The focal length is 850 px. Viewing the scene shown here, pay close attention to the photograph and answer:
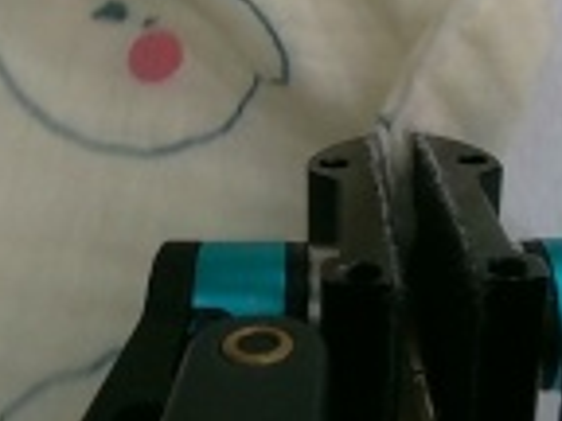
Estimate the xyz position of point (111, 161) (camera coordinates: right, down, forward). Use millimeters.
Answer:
(-20, -6, 102)

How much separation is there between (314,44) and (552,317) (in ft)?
0.164

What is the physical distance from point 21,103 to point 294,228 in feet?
0.143

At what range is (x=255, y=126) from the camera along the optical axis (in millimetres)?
109

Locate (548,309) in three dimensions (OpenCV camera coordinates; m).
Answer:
(0.025, 0.009, 0.078)

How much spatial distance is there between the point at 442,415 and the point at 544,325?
0.052 feet

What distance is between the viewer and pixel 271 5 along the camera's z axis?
11.2 cm

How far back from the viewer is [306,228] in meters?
0.103

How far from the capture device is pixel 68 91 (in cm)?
10.7

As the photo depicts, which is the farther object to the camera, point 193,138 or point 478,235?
point 193,138

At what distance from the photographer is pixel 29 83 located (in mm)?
110

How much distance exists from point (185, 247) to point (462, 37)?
0.047m

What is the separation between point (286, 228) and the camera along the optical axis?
4.02 inches

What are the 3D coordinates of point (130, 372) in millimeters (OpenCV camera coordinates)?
(-13, 14, 76)

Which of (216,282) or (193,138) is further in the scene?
(193,138)

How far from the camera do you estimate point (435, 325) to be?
0.090 meters

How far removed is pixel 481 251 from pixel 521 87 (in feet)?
0.126

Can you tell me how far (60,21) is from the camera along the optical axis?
0.113 meters

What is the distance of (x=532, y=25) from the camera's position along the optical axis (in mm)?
111

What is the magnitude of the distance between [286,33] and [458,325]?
48mm
